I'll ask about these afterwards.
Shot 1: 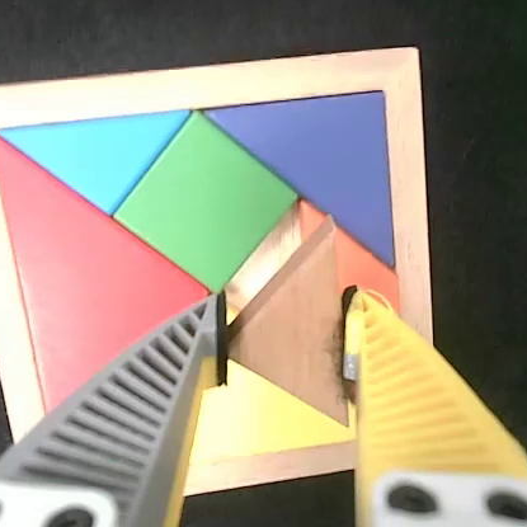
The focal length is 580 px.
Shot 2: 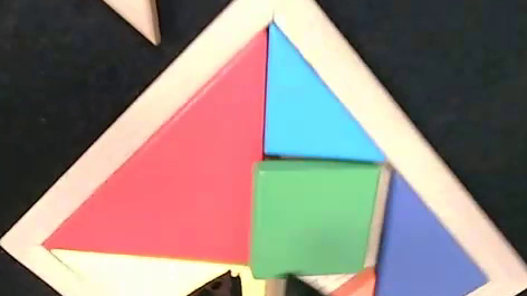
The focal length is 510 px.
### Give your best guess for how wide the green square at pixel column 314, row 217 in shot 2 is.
0.041m

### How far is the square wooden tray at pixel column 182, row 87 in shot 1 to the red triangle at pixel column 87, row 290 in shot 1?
0.060m

